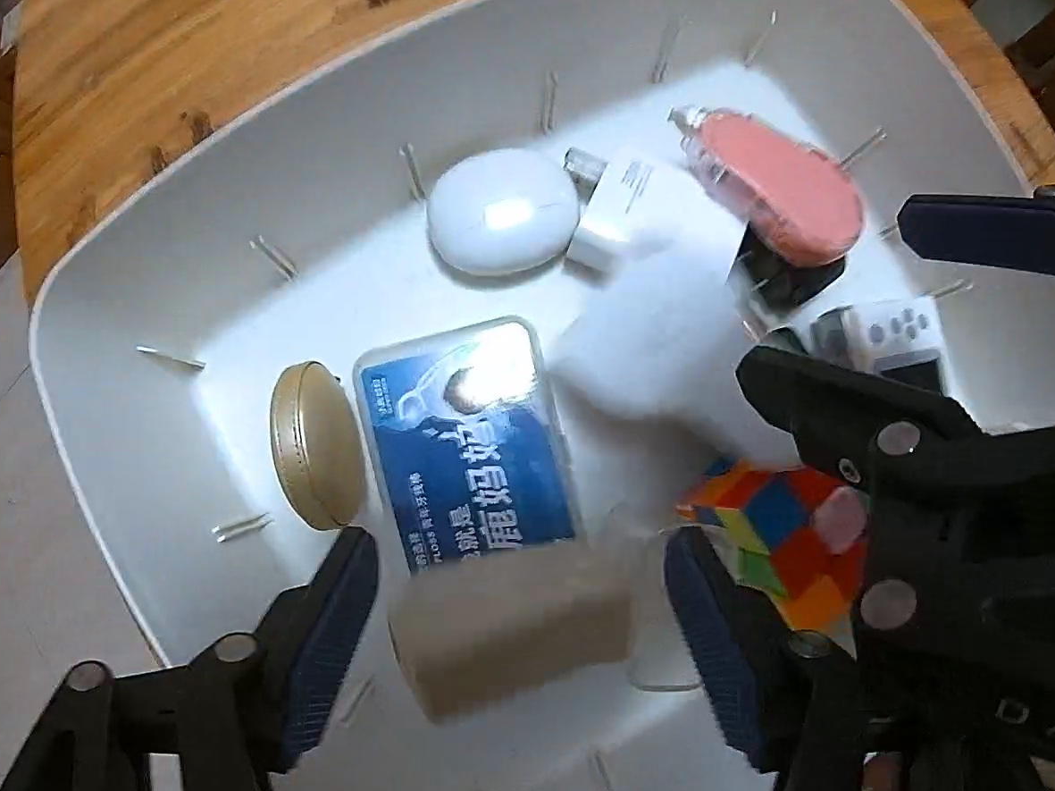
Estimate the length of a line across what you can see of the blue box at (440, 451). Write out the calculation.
True span ≈ 5.5 cm
Endpoints: (374, 469), (554, 423)
Span in the image = √((554 − 374)² + (469 − 423)²) = 186 px
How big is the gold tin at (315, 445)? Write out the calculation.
True span ≈ 4.9 cm
Endpoints: (301, 363), (330, 530)
Span in the image = √((330 − 301)² + (530 − 363)²) = 169 px
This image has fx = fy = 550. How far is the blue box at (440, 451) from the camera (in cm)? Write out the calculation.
Distance from the camera = focal length × true span / span in the image = 550 × 5.5 / 186 = 16.3 cm
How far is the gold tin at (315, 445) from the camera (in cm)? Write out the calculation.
Distance from the camera = focal length × true span / span in the image = 550 × 4.9 / 169 = 15.9 cm
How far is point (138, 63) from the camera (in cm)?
20.5
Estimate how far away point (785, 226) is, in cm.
16.1
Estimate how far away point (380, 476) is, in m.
0.159
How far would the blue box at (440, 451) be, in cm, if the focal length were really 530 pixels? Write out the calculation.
Distance from the camera = focal length × true span / span in the image = 530 × 5.5 / 186 = 15.7 cm
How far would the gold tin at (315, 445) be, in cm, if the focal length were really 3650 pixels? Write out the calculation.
Distance from the camera = focal length × true span / span in the image = 3650 × 4.9 / 169 = 105.8 cm
